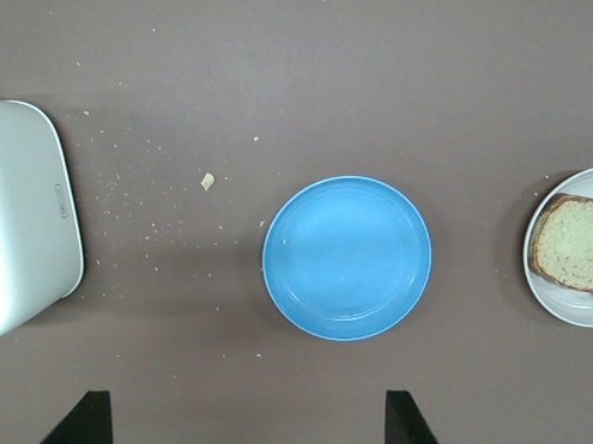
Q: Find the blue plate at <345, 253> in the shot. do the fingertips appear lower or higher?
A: Lower
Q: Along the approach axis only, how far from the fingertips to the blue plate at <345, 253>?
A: 39.8 cm
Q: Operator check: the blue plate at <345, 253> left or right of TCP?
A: Right
